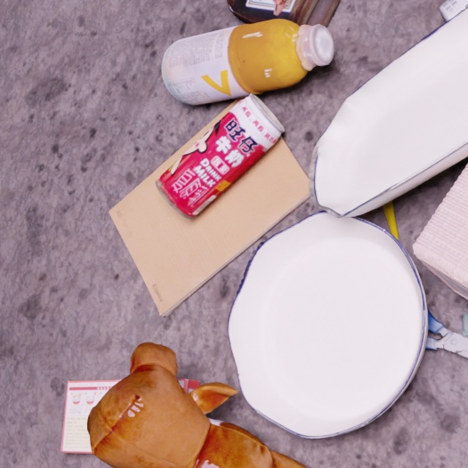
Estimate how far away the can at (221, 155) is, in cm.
82.0
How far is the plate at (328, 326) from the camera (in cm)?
74.1
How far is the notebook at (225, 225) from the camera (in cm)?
85.8
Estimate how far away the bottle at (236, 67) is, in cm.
81.6
